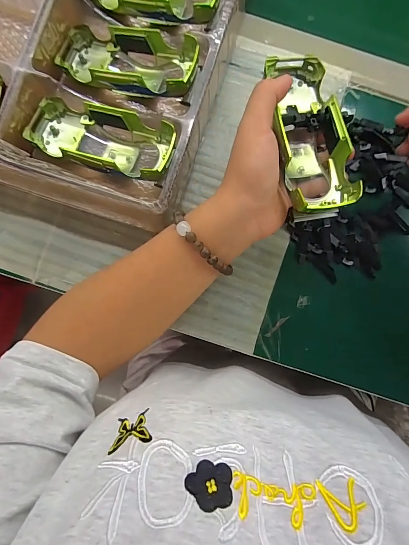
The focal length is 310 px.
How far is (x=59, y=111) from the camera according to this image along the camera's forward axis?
28.7 centimetres

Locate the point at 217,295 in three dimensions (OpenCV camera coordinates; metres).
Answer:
(0.013, 0.023, 0.301)

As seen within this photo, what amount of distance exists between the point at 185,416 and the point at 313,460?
3.40 inches

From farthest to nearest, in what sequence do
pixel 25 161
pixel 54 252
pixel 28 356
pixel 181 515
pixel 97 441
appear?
1. pixel 54 252
2. pixel 25 161
3. pixel 28 356
4. pixel 97 441
5. pixel 181 515

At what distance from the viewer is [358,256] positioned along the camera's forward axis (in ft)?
1.006

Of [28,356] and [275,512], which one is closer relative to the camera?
[275,512]

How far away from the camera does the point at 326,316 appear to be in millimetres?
308

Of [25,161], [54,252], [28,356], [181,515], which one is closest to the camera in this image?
[181,515]

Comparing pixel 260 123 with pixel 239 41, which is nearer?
pixel 260 123

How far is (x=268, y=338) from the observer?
0.988ft

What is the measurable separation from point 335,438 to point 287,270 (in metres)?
0.151

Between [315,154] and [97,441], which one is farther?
[315,154]

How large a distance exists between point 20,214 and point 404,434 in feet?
2.961

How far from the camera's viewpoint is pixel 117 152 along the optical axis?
29.8 cm

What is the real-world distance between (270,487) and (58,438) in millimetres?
140

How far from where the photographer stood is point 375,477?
18.5 cm

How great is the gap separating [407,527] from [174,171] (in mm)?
276

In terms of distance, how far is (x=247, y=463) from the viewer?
0.626 ft

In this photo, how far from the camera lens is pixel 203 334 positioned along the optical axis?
0.299 meters

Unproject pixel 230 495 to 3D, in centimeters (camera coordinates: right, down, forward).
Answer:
(1.4, 12.5, 17.1)

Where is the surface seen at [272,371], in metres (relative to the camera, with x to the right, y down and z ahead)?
(0.080, 0.116, 0.356)

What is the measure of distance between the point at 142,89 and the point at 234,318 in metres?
0.228

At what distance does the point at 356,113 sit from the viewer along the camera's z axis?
0.322 meters
